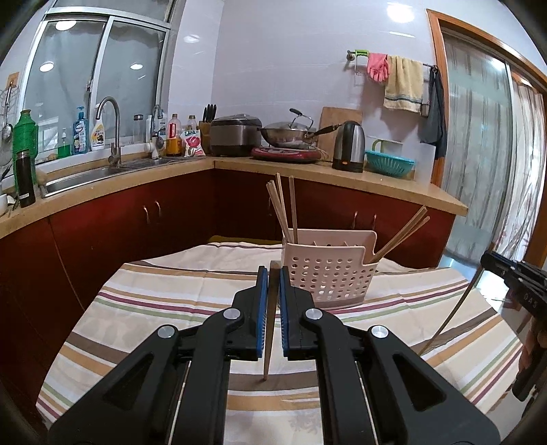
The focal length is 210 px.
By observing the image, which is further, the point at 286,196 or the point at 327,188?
the point at 286,196

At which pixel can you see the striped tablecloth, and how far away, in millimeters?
(171, 301), 362 millimeters

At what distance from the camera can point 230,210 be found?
103.1 centimetres

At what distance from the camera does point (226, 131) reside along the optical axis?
103.4cm

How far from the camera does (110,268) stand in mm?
557

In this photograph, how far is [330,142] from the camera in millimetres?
1176

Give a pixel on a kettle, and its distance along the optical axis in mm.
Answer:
[349, 151], 832 mm

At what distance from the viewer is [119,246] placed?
585 mm

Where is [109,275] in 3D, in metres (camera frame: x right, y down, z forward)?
(-0.578, 0.191, 0.555)

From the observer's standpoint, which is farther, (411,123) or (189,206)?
(411,123)

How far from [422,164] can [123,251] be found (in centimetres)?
138.6

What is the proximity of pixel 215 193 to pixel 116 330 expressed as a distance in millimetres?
846

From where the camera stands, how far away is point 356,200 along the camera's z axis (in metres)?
0.741

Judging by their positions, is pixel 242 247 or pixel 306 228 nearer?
pixel 242 247

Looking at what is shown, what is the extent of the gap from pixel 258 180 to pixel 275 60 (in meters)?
1.019

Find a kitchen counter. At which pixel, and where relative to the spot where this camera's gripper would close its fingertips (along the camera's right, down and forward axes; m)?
[342,175], offset (0.265, -0.213, 0.644)

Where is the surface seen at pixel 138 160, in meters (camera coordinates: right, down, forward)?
(-0.792, -0.356, 1.015)

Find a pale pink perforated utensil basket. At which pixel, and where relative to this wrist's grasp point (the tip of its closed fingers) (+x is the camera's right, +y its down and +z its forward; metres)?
(330,277), offset (0.098, 0.064, 0.219)

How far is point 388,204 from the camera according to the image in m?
0.688

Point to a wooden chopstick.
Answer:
(268,339)

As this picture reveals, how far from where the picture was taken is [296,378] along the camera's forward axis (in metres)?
0.243

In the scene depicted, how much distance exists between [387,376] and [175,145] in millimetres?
1345
